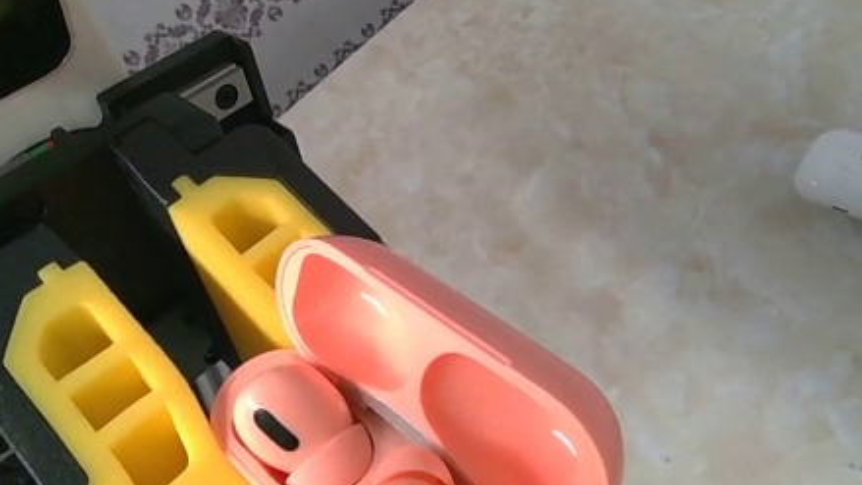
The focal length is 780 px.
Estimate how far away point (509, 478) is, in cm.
9.9
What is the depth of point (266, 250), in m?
0.133
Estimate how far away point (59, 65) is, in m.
0.130
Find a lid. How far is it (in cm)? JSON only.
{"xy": [517, 419], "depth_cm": 9.6}
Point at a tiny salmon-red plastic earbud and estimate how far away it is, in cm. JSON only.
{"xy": [289, 417], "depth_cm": 10.7}
